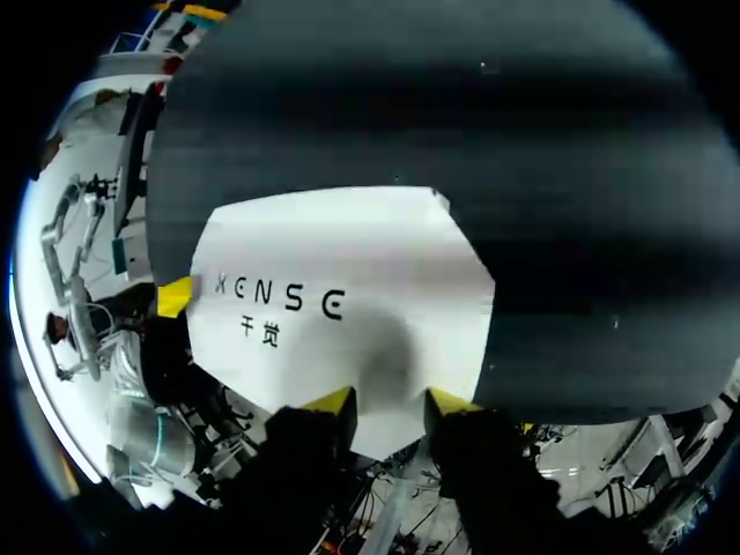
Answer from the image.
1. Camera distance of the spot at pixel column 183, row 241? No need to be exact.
I'd say 28 cm.
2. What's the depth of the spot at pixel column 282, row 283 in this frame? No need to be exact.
Estimated at 13 cm.
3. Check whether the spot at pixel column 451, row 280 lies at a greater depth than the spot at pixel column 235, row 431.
No.
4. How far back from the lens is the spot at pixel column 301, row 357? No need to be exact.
About 12 cm from the camera.
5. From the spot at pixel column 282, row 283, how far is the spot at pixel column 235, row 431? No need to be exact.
282 cm
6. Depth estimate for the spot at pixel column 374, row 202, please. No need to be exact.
Roughly 11 cm.
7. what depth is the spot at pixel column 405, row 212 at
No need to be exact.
Around 11 cm.
